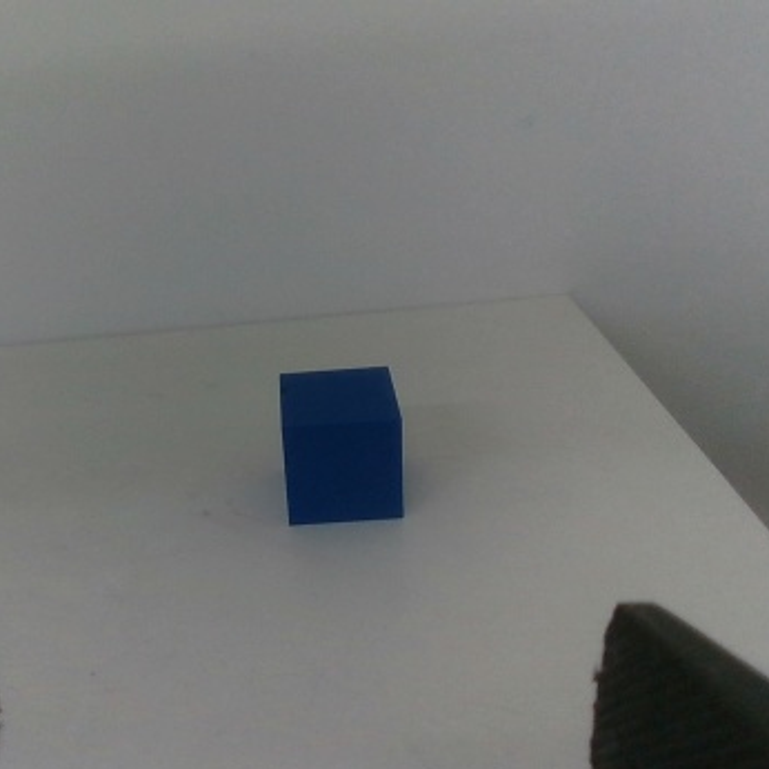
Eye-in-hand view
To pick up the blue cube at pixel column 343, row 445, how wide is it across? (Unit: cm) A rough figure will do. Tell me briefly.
5 cm
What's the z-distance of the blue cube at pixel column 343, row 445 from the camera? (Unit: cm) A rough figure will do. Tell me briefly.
The depth is 43 cm.
